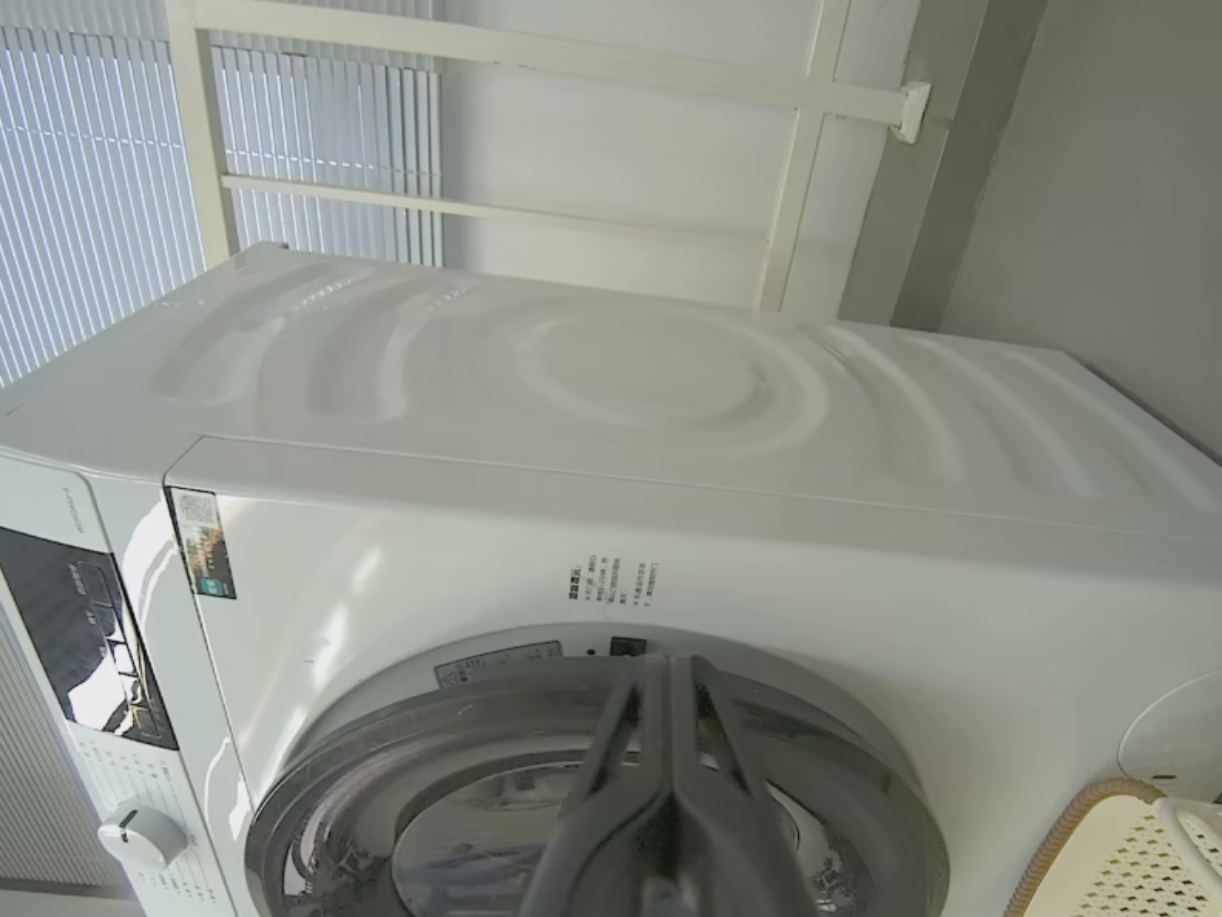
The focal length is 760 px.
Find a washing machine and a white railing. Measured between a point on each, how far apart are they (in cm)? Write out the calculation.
Washing machine: pixel (381, 491), depth ≈ 38.7 cm
White railing: pixel (813, 94), depth ≈ 97.7 cm
Difference in the image plane ≈ 66.5 cm
Depth difference = 97.7 − 38.7 = 59.0 cm
Total distance = √(difference in the image plane² + depth difference²) = √(66.5² + 59.0²) = 88.9 cm
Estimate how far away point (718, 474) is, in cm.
44.0
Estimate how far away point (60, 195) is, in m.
1.036
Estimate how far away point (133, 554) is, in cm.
39.5
